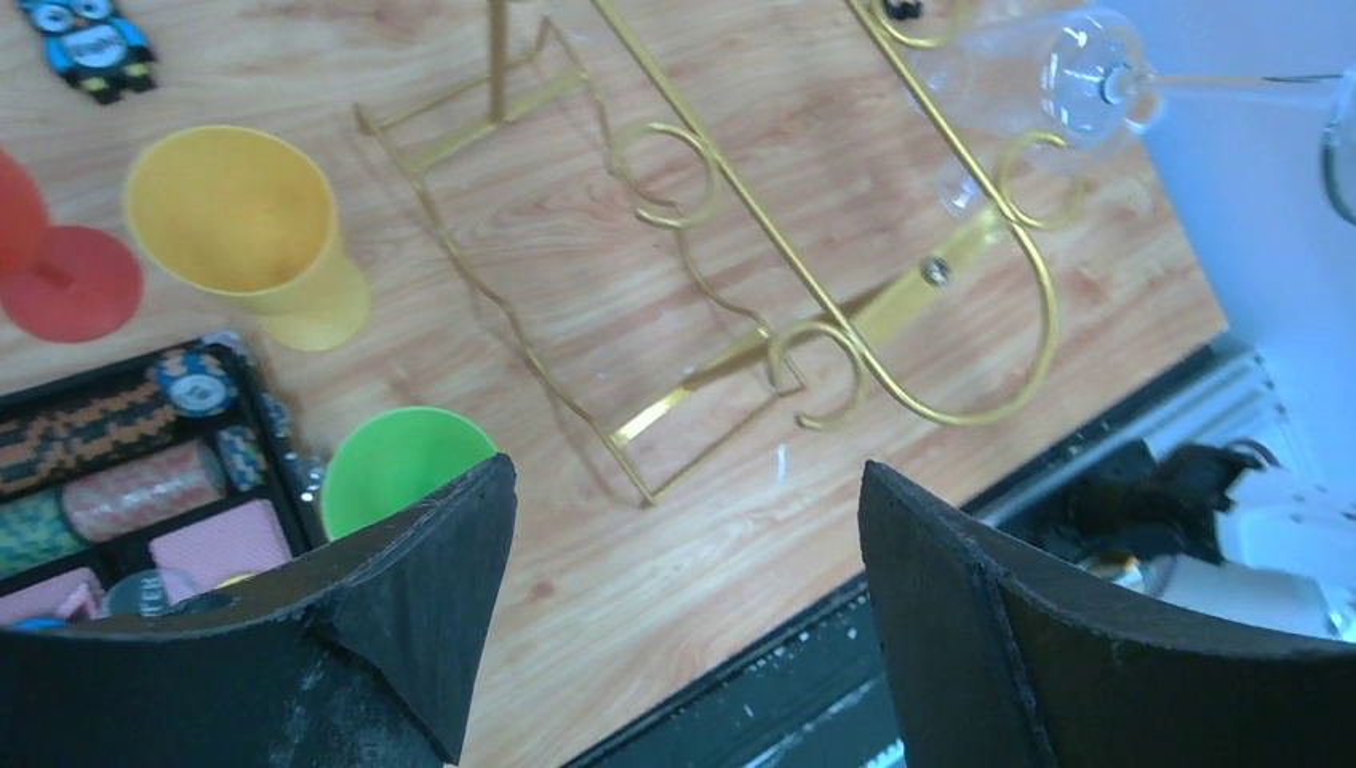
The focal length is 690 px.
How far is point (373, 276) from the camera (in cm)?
48.7
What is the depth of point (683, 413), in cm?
54.4
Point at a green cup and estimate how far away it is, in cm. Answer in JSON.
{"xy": [421, 444], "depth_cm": 34.1}
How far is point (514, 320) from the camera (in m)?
0.508
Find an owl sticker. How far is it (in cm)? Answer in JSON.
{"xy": [96, 47], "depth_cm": 43.5}
